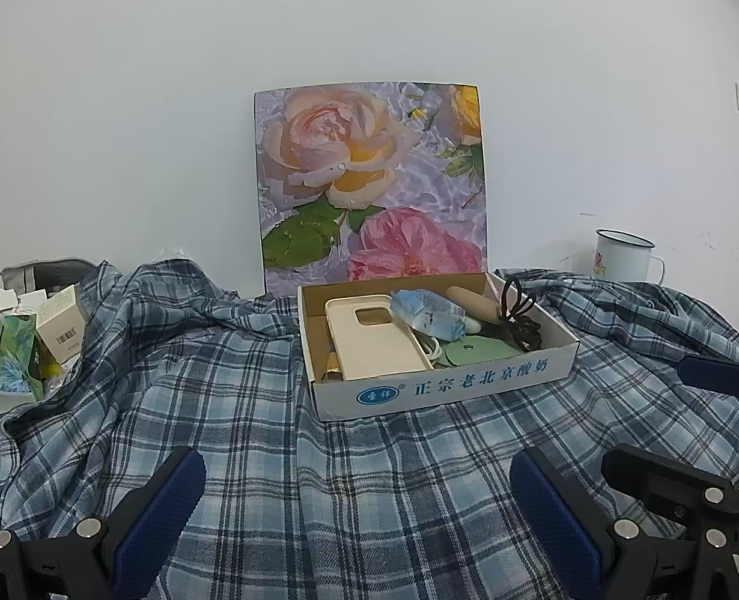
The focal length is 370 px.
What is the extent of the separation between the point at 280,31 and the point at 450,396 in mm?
500

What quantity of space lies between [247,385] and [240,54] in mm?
431

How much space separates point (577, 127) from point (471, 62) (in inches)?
8.34

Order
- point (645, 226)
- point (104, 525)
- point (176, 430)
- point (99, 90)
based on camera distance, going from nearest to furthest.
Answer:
point (104, 525) → point (176, 430) → point (99, 90) → point (645, 226)

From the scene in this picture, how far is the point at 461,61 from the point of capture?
0.447m

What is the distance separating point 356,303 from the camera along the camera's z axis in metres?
0.391

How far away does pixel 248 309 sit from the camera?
0.411 m

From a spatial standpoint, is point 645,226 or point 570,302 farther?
point 645,226

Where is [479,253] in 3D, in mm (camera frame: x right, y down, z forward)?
(145, -64, 474)

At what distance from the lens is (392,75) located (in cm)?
44.5

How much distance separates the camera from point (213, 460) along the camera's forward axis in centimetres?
22.8

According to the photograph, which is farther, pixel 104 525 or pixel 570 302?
pixel 570 302

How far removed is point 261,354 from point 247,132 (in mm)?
299

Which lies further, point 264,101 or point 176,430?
point 264,101

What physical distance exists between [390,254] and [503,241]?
0.211 meters

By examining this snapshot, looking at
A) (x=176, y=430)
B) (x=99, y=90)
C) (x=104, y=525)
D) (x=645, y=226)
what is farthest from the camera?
(x=645, y=226)

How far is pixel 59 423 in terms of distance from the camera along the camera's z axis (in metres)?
0.203

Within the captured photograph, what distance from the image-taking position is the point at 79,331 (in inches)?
12.33

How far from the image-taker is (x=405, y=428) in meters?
0.258

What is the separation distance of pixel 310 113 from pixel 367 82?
0.085 m

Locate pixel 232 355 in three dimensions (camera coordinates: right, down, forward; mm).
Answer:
(-138, 54, 349)

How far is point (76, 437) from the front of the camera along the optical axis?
0.664ft

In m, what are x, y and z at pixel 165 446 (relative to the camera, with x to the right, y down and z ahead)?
(-0.159, 0.110, 0.237)
